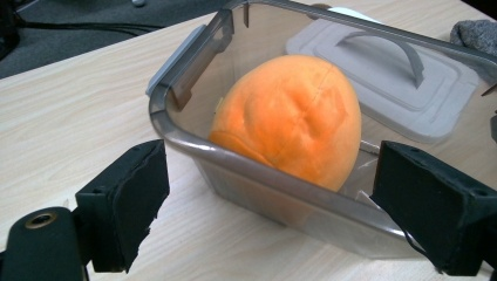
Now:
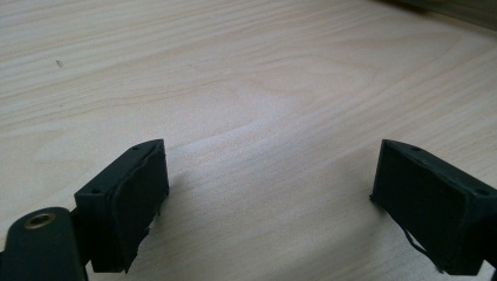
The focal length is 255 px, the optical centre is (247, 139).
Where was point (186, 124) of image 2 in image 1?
out of view
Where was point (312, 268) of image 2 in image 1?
out of view
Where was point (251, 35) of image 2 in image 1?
[181, 255]
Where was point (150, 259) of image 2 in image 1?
out of view
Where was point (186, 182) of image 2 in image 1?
out of view
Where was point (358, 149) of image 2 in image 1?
out of view
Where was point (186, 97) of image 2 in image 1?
out of view
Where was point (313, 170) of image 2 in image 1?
out of view
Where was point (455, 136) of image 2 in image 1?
out of view
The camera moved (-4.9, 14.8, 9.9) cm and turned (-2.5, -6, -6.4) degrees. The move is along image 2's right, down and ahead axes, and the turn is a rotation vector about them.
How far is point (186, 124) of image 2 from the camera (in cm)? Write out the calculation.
Same point in image 1: out of view, so can't triangulate
Depth by eye ~ 11.5 cm
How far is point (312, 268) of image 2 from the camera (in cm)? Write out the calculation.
Same point in image 1: out of view, so can't triangulate
Depth by eye ~ 8.8 cm
